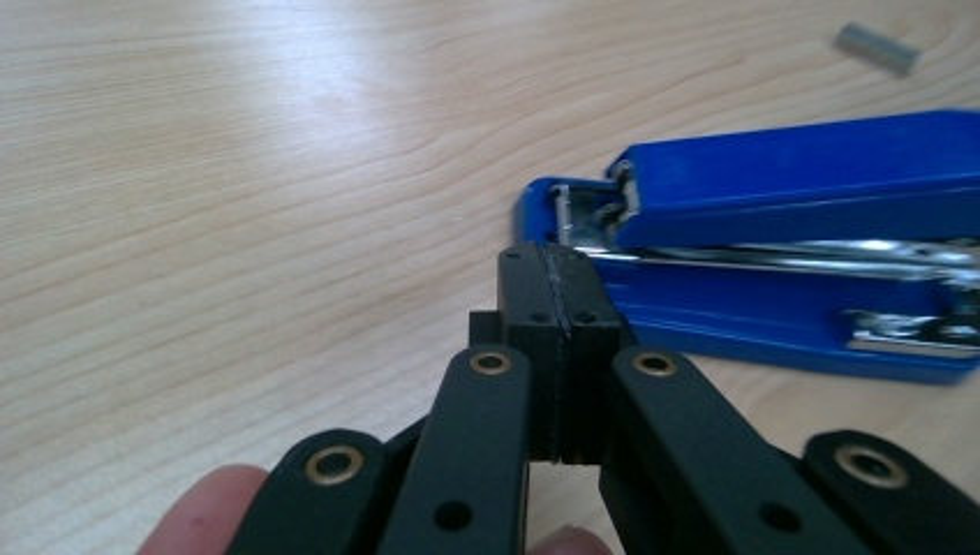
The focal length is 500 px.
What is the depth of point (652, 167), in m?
0.114
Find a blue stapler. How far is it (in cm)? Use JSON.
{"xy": [777, 241], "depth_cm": 11.5}
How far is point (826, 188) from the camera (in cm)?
10.4
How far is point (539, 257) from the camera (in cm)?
9.5
